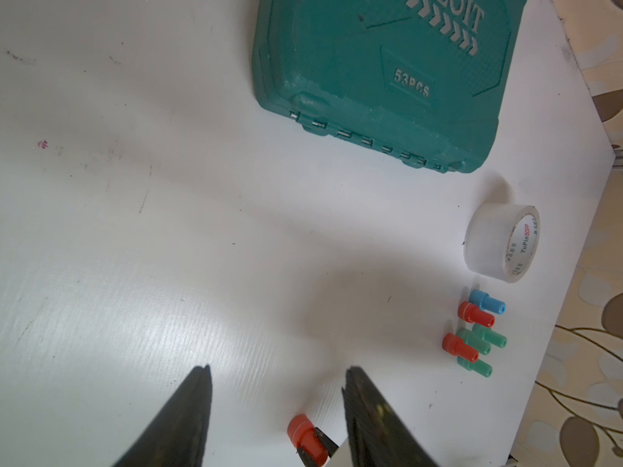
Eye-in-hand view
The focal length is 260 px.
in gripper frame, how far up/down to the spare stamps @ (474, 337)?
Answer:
Shift 21.2 centimeters down.
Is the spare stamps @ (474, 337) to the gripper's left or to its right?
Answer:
Right, judging by the image.
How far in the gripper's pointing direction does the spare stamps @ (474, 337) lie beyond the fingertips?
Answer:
About 21.3 centimeters.
